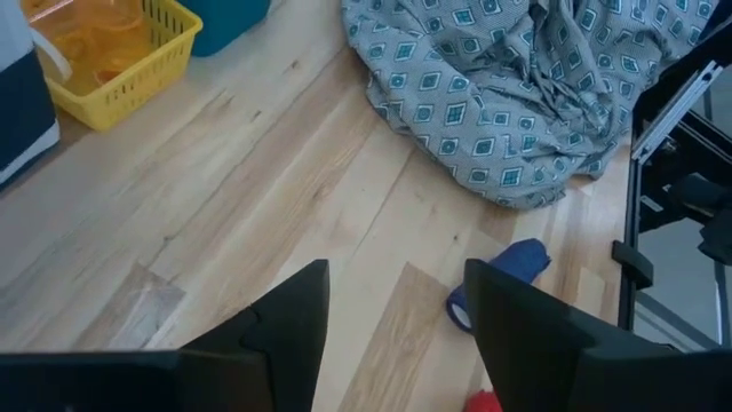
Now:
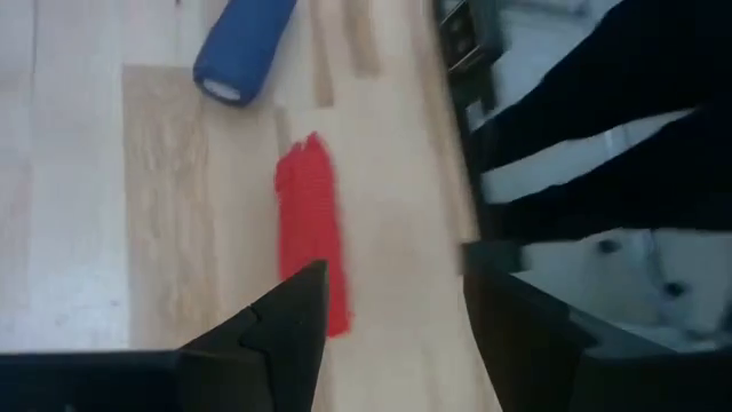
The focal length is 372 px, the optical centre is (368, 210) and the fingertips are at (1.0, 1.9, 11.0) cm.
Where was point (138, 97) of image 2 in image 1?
[406, 285]
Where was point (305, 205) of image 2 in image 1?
out of view
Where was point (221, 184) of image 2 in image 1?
[425, 377]
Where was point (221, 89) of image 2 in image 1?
[460, 315]
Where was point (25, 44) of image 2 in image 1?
[366, 225]
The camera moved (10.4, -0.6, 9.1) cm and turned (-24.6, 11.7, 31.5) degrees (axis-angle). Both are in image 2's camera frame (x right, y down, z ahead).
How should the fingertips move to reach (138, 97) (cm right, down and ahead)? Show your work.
Match in image 1: (406, 285)
Lens distortion: small
With the camera's turn undone = (406, 285) rotated by (24.6, -11.7, -31.5) degrees = (322, 120)
Disparity in x = 322 − 138 = 184 px
Pixels from centre = 322 − 368 = -46 px
Depth = (focal length × move right − pixels from centre × move ahead) / disparity = (372 × 10.4 − (-46) × 9.1) / 184 = (3868.8 − (-418.6)) / 184 = 4287.4 / 184 = 23.3 cm
Right of the camera ≈ -14.6 cm
Down from the camera ≈ -7.1 cm
From the fingertips = (right, down, depth) − fingertips = (-14.6, -7.1, 23.3) − (1.0, 1.9, 11.0) = (-15.6, -9.0, 12.3) cm
Between the fingers? no
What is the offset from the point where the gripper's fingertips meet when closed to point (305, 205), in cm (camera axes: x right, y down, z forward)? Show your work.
Match in image 1: out of view, so can't triangulate
Depth ≈ 21.2 cm
Right of the camera = (x − centre x) × depth / focal length = (305 − 368) × 21.2 / 372 = -3.6 cm
Down from the camera = (y − centre y) × depth / focal length = (205 − 210) × 21.2 / 372 = -0.3 cm
From the fingertips = (right, down, depth) − fingertips = (-3.6, -0.3, 21.2) − (1.0, 1.9, 11.0) = (-4.6, -2.2, 10.2) cm
Between the fingers? no
